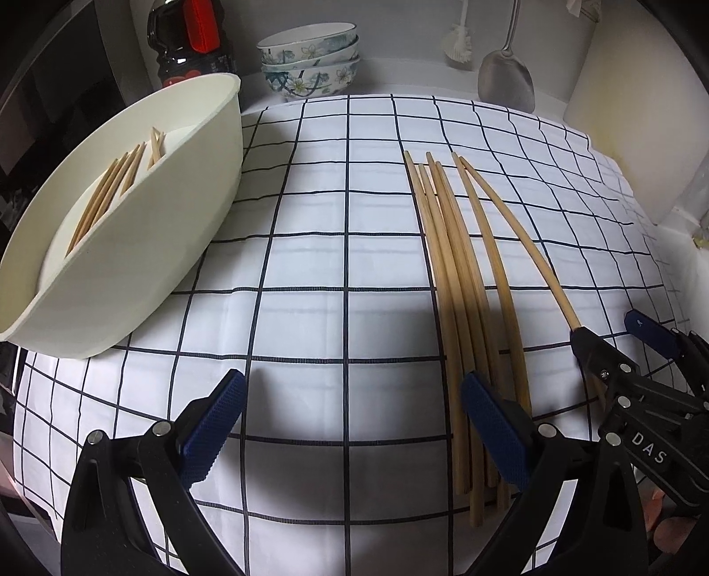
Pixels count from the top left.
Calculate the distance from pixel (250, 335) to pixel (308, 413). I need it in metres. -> around 0.049 m
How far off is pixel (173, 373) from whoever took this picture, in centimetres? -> around 12.0 cm
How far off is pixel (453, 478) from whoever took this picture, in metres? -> around 0.098 m
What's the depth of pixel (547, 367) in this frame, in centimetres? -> around 12.0 cm
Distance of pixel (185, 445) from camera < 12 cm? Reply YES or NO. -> YES
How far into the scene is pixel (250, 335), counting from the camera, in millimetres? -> around 131 mm
